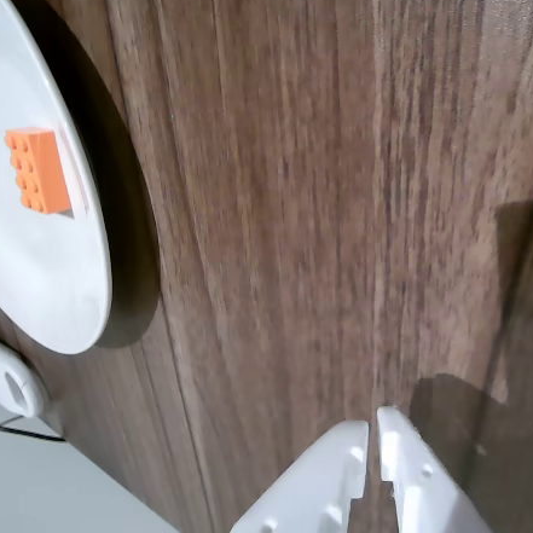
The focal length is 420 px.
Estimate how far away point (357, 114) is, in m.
0.098
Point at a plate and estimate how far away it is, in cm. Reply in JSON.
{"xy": [42, 266], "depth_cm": 20.0}
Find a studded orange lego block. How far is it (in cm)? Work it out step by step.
Pixel: (34, 146)
Endpoints: (27, 128), (47, 213)
Span in the image = sqrt((47 - 27)**2 + (213 - 128)**2) = 87 px
Real span ~ 3.0 cm
Depth = focal length * real span / span in the image = 420 * 3.0 / 87 = 14.5 cm
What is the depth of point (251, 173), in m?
0.122
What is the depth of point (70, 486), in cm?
28.1
